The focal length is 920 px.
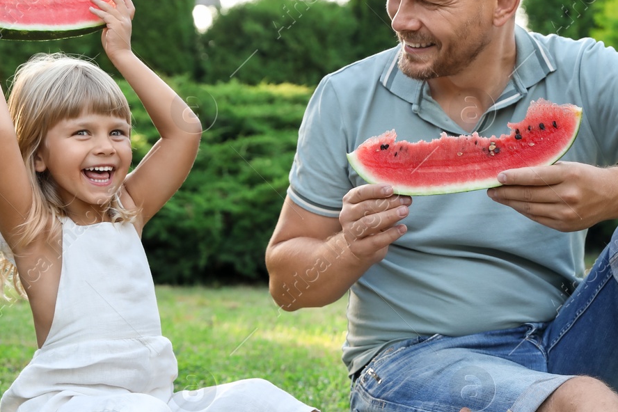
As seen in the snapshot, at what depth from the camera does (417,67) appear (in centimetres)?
292

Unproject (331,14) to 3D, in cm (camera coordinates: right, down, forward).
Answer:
(31, -259, 1256)

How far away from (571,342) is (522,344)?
6.1 inches

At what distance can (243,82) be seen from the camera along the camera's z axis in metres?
12.6

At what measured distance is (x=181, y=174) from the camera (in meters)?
3.03

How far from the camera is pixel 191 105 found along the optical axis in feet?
31.4

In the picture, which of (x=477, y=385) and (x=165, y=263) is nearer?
(x=477, y=385)

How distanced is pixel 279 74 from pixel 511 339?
33.3 feet

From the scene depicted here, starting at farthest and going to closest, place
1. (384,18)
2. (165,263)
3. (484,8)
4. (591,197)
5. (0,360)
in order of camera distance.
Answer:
(384,18) → (165,263) → (0,360) → (484,8) → (591,197)

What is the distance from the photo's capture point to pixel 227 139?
32.1ft

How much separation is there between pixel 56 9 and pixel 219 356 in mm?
2426

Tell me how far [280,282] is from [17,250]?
2.63ft

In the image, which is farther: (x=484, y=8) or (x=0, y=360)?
(x=0, y=360)

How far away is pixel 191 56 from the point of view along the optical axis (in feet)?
42.2

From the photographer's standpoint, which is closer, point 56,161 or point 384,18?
point 56,161

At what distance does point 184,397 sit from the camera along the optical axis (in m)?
2.96

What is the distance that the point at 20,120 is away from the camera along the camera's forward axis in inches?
115

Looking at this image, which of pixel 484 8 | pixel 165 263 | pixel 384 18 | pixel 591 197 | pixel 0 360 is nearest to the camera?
pixel 591 197

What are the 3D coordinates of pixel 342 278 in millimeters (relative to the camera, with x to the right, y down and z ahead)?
(101, 214, 2716)

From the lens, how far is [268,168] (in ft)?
29.7

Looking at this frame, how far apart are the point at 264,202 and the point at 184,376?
4.90 meters

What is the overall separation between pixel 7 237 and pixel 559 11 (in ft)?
32.8

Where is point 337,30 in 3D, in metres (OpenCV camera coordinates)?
(0.39, -2.39, 12.62)
